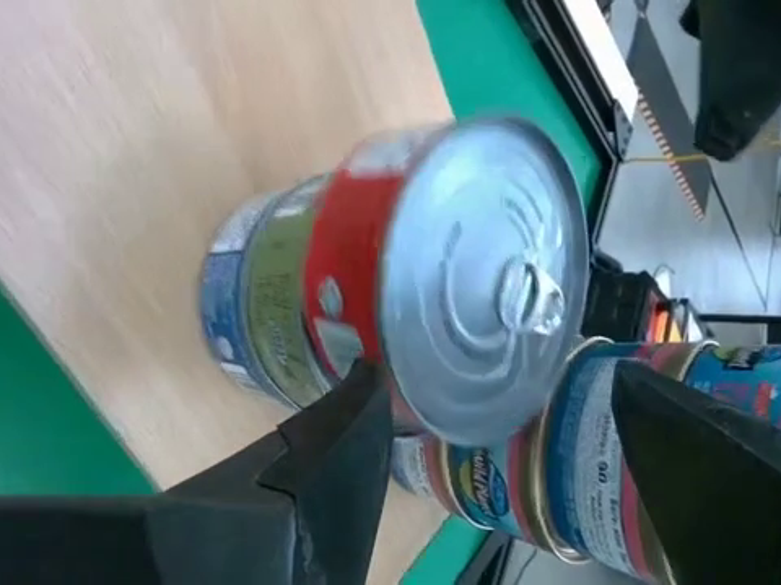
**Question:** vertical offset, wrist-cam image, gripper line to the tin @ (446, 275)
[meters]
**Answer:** up 0.016

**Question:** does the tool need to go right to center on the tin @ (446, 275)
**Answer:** nope

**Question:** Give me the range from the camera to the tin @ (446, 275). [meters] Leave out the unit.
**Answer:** 0.125

